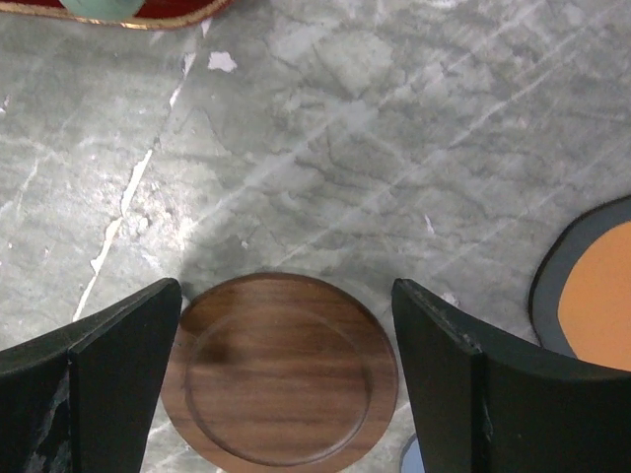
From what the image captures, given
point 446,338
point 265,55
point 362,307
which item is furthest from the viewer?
point 362,307

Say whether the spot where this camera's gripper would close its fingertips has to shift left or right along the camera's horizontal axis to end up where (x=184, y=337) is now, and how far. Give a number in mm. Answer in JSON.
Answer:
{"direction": "left", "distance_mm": 38}

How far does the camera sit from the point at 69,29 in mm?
131

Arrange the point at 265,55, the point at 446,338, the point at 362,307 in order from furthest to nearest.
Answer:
the point at 362,307 > the point at 265,55 > the point at 446,338

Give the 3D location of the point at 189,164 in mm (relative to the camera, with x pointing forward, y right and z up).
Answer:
(143, -43, 24)

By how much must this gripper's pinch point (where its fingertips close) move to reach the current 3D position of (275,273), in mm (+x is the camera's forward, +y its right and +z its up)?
(4, -4, 5)

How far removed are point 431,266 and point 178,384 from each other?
104 millimetres

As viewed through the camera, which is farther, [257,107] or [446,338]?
[257,107]

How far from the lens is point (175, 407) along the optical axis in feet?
0.538

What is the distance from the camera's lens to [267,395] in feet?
0.534

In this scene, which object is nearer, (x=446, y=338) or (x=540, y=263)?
(x=446, y=338)

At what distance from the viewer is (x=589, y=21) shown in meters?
0.128

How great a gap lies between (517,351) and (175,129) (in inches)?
4.61

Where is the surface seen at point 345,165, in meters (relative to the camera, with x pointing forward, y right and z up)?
(0.142, 0.010, 0.024)

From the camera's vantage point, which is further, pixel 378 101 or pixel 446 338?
pixel 378 101

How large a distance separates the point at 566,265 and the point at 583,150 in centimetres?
3.9

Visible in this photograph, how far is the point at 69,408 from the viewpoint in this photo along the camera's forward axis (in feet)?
0.260

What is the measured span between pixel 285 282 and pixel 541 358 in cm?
8.9

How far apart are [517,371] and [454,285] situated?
9.0cm

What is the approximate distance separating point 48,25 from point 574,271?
0.626 feet

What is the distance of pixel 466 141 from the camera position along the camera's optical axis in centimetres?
13.9

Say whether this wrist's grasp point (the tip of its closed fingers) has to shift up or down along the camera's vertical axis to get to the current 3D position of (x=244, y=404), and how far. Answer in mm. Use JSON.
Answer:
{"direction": "down", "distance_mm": 47}

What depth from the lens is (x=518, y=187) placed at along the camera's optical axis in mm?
143

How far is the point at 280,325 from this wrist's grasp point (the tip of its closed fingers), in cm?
1.6

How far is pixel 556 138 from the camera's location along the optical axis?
0.138 meters

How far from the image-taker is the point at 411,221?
14.7 centimetres

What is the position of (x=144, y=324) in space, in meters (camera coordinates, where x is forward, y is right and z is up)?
(0.117, -0.047, -0.024)
